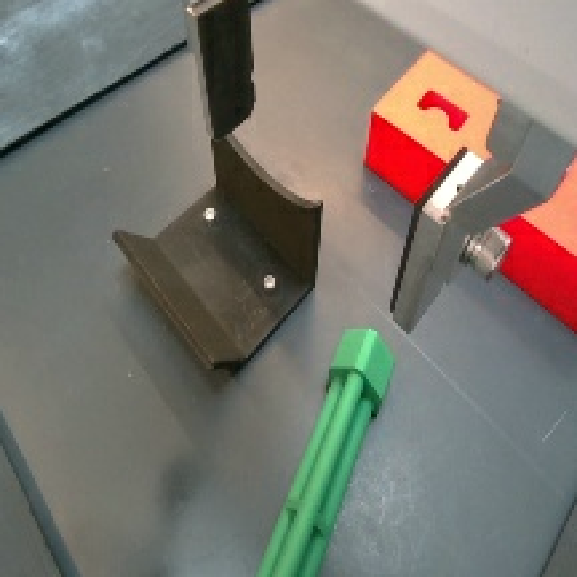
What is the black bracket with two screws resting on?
the grey surface
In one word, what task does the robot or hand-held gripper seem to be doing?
grasping
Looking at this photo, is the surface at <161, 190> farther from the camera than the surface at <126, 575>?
yes
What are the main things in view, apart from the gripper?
black bracket, green rod-like object, red and orange block, grey surface
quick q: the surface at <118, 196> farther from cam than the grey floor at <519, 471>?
yes
